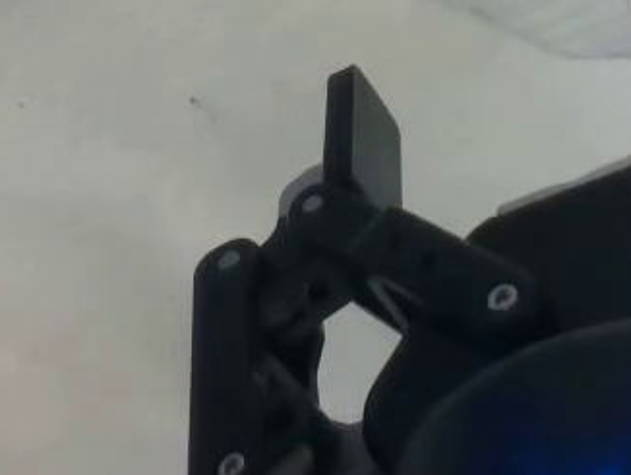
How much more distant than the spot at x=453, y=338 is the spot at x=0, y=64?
181 mm
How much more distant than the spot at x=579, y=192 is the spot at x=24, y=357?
317 mm
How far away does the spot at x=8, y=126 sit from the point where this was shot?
351 mm
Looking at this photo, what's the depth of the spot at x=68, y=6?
319 mm
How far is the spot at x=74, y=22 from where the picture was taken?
325 mm
